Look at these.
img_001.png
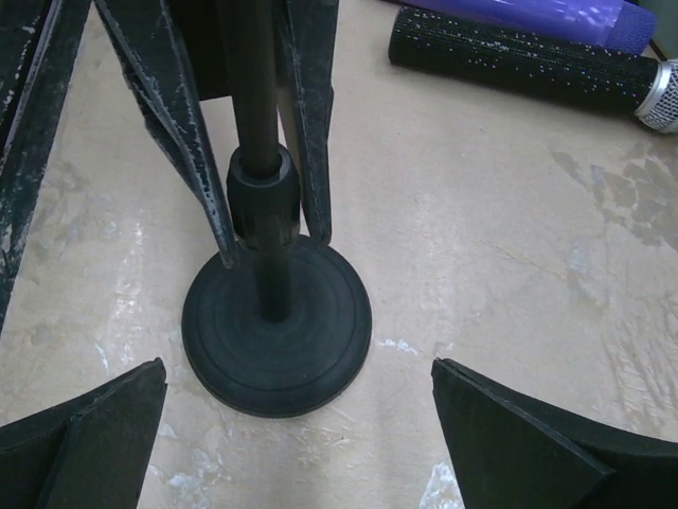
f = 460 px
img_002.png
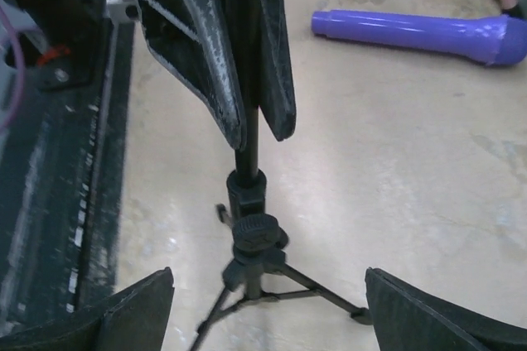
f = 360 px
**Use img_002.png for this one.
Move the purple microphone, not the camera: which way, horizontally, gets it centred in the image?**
Left.

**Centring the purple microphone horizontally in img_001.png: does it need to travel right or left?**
Left.

